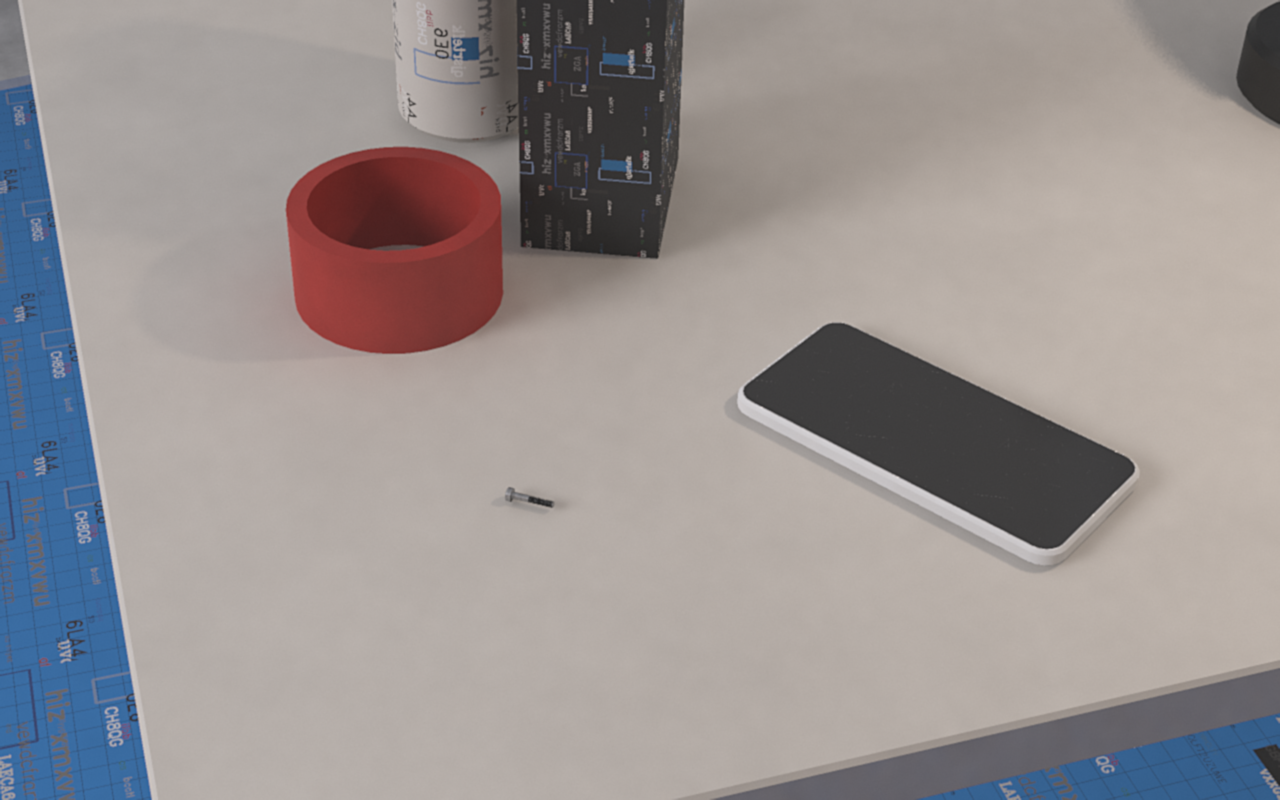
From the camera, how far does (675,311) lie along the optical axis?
922 mm

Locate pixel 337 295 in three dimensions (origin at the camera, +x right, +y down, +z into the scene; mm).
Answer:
(-130, -45, 879)

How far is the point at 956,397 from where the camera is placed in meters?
0.86

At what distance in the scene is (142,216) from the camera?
0.97 metres

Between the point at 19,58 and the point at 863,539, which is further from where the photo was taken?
the point at 19,58

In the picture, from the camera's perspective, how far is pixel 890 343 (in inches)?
35.69

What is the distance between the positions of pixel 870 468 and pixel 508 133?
0.31 meters

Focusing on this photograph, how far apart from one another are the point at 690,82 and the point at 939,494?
353mm

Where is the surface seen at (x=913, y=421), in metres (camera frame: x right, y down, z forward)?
(0.113, 0.009, 0.850)

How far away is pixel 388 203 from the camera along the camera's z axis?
0.94 metres

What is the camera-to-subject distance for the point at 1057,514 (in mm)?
806

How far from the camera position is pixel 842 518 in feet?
2.67

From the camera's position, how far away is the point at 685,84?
108.4 centimetres

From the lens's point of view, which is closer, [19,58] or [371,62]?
[371,62]

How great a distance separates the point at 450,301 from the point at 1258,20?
478mm

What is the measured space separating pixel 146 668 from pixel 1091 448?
384mm

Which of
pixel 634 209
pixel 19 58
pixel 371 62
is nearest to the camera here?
pixel 634 209

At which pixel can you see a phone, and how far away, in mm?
[941, 441], 840 mm
